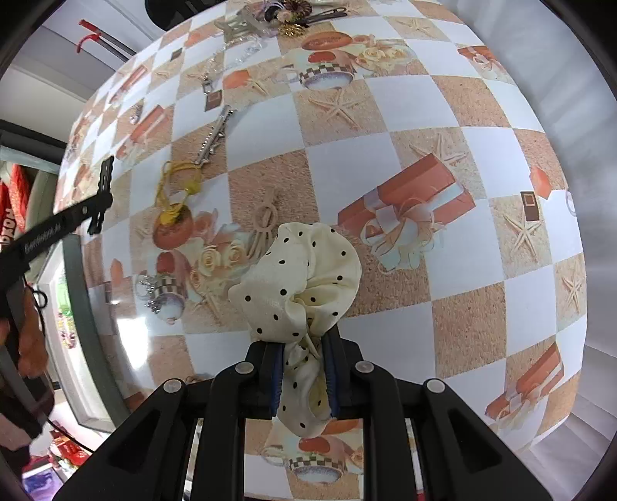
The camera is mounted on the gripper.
In terms of distance to the camera, which is greater: the scrunchie at (299, 270) or the surface at (256, 193)?
Options: the surface at (256, 193) | the scrunchie at (299, 270)
the surface at (256, 193)
Give me the depth of the surface at (301, 137).
Options: 77 mm | 169 mm
169 mm
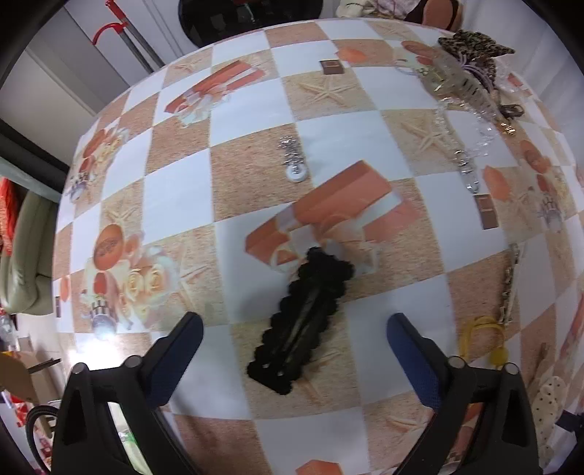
In terms of distance to the camera, which is greater: the checked tablecloth at (255, 109) or the silver clasp at (466, 168)?
Options: the silver clasp | the checked tablecloth
the checked tablecloth
Give me the depth of the surface at (455, 165).
Options: 203 mm | 126 mm
126 mm
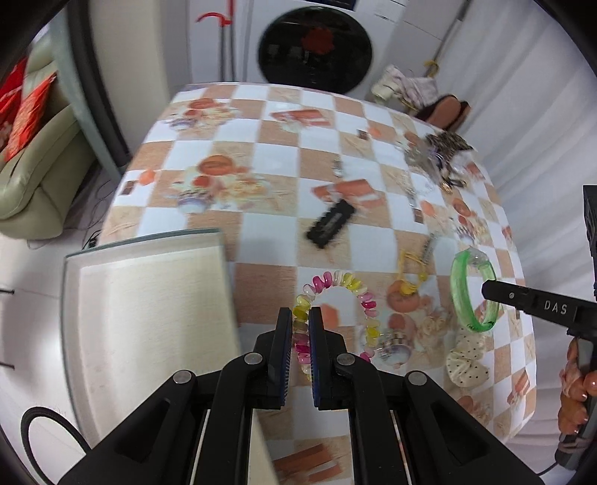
In terms of distance to the camera, which is greater: the black comb clip at (330, 224) or the shallow cream-lined tray at (149, 310)?
Options: the shallow cream-lined tray | the black comb clip
the black comb clip
Give me the depth of the dotted cream scrunchie at (466, 358).
Options: 414 mm | 105 mm | 209 mm | 53 mm
209 mm
